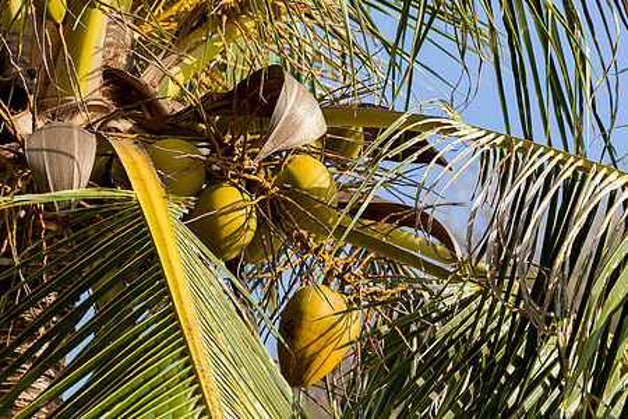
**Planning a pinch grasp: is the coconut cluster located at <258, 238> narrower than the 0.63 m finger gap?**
Yes

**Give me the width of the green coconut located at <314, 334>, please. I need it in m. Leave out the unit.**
0.17

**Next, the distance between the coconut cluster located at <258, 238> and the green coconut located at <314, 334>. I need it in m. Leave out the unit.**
0.26

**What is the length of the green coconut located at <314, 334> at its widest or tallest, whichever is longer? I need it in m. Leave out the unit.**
0.24

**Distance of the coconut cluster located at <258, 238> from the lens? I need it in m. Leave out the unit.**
2.98

